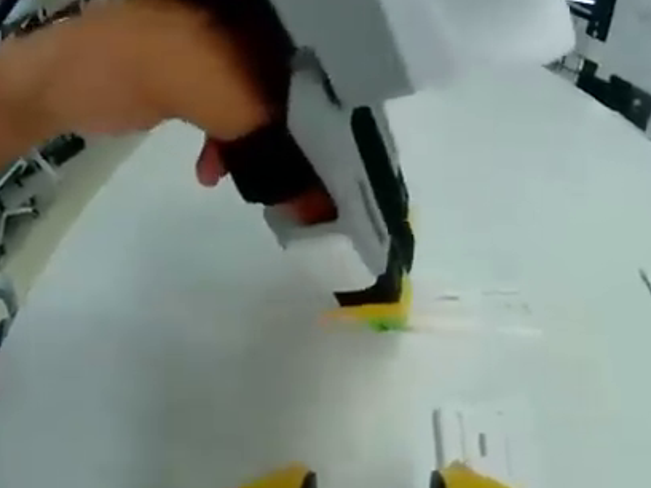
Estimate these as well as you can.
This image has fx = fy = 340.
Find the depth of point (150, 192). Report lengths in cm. 30.6 centimeters.
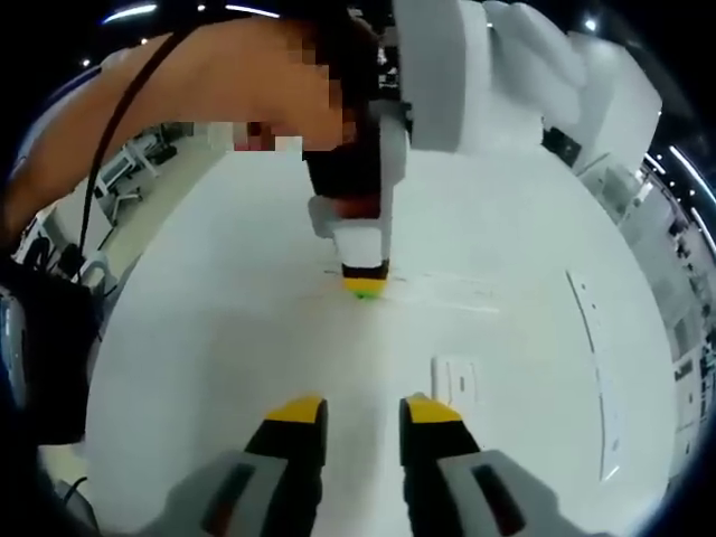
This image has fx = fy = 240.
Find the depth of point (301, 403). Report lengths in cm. 9.2 centimeters.
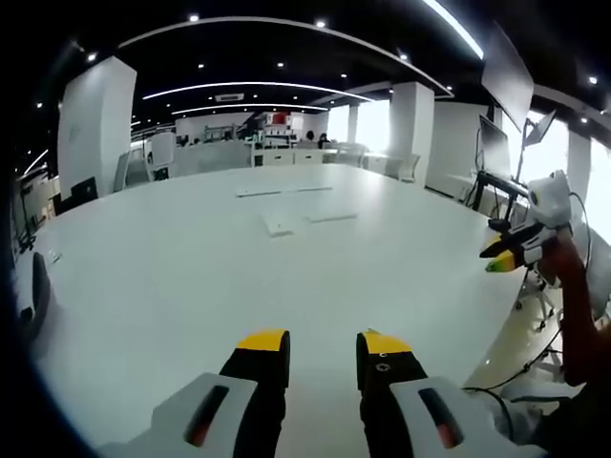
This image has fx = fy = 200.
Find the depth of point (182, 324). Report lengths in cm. 16.5 centimeters.
